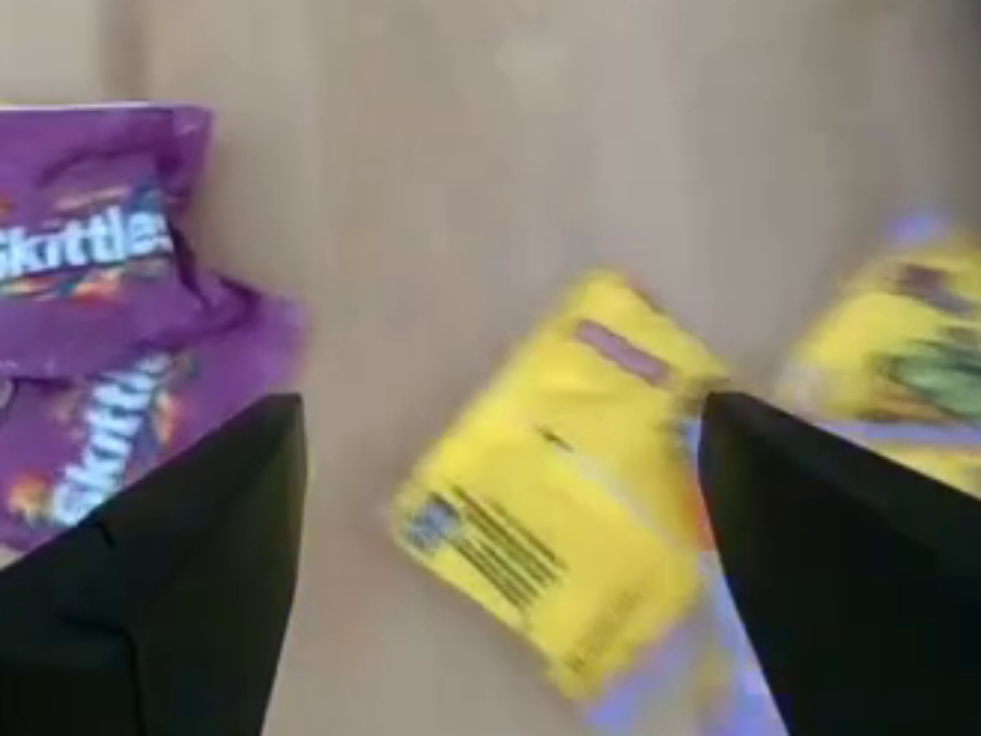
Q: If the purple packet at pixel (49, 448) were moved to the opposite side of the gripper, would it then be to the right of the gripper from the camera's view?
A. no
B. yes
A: B.
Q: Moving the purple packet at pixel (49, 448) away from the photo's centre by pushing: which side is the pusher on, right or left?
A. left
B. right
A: B.
